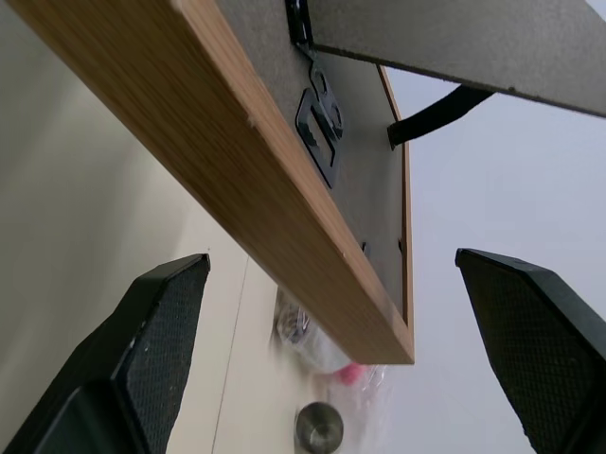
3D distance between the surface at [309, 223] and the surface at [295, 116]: 2.6cm
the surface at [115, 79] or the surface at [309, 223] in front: The surface at [115, 79]
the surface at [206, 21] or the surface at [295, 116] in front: The surface at [206, 21]
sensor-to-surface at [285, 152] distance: 7.7cm
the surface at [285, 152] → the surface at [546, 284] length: 5.8cm
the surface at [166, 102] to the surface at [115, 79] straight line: 0.9cm
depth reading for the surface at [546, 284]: 7.2cm
